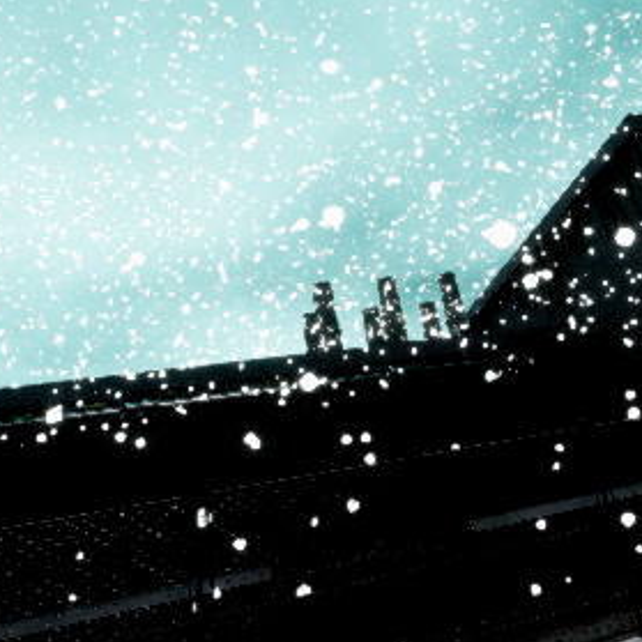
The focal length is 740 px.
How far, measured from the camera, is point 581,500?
13190 mm

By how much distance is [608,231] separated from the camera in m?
30.4

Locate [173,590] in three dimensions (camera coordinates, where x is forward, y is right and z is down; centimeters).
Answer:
(1208, -197, 385)

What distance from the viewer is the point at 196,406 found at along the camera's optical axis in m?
29.8

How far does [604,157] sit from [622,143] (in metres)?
1.65

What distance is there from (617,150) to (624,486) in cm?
1831

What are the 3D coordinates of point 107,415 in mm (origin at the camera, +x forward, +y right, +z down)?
(29329, -7234, 3135)

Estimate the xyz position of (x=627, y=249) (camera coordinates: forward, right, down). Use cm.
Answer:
(2927, 1303, -303)

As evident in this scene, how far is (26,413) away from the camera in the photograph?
101 feet

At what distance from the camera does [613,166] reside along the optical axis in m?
28.7

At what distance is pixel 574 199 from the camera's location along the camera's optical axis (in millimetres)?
31036

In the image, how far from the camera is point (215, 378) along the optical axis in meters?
30.9

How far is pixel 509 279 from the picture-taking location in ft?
128

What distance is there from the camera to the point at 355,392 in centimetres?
3079

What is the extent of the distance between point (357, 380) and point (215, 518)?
1865 centimetres
